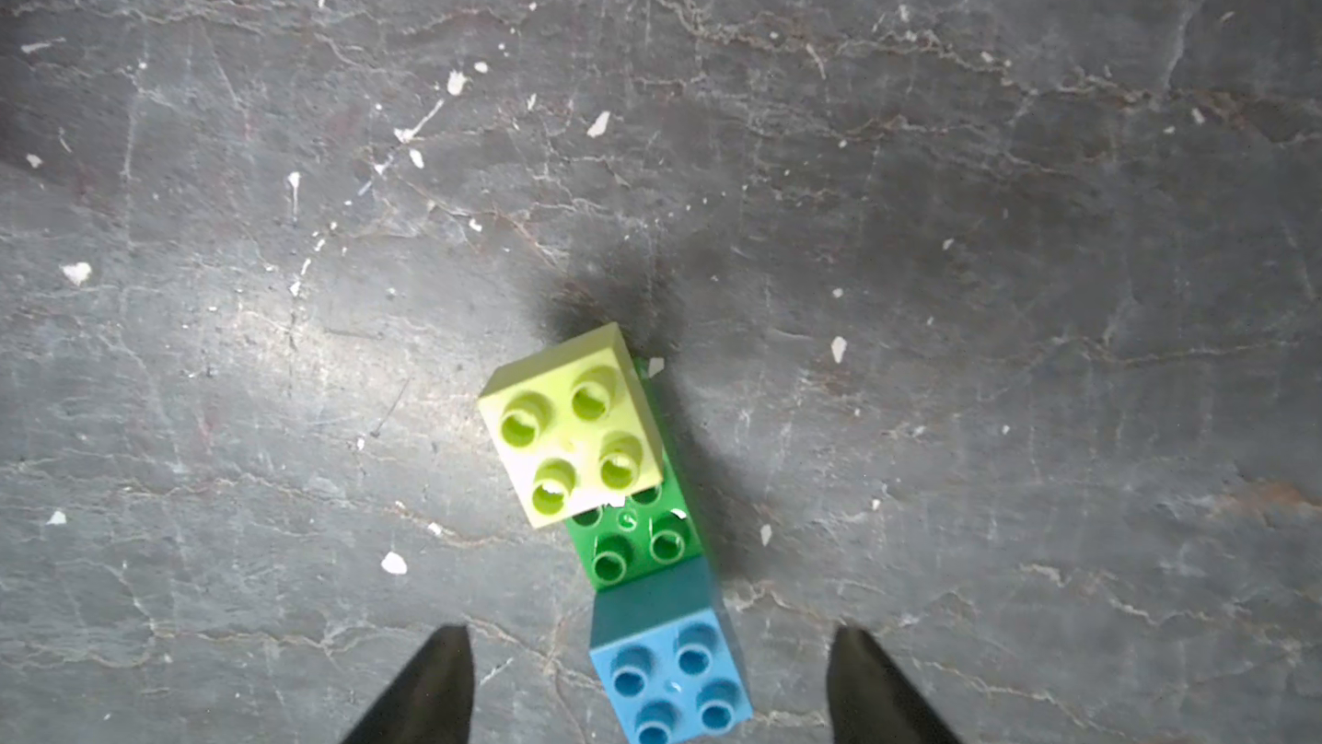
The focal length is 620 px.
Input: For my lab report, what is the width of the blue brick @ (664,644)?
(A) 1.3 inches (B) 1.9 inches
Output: A
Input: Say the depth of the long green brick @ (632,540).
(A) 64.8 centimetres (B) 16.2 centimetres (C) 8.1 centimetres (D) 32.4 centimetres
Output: B
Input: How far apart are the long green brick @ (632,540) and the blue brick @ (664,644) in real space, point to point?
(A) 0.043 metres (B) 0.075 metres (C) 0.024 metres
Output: C
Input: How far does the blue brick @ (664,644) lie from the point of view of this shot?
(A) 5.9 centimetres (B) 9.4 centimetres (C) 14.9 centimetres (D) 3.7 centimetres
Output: C
